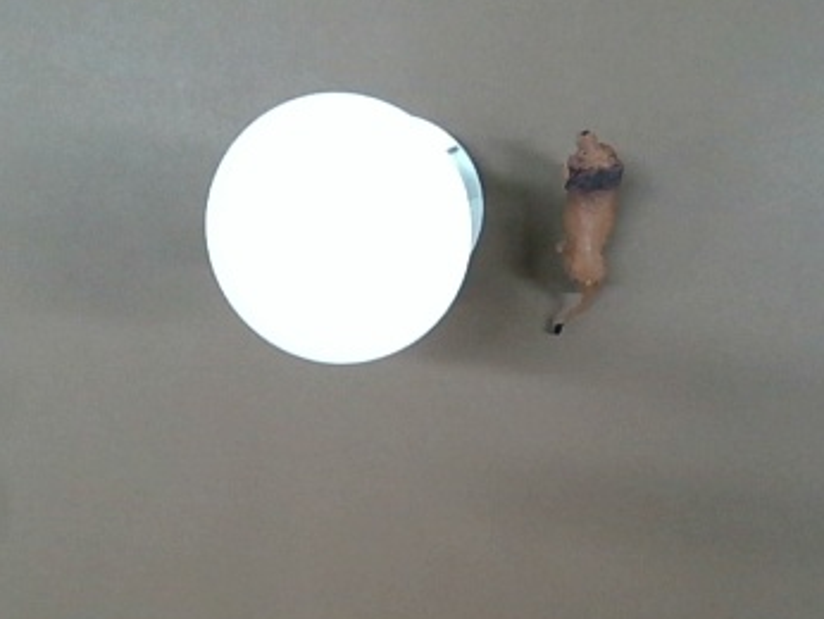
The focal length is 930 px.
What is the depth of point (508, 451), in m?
0.647
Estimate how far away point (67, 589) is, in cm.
67.9
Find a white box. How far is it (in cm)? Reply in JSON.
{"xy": [341, 227], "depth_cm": 39.6}
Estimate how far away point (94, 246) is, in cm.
63.0
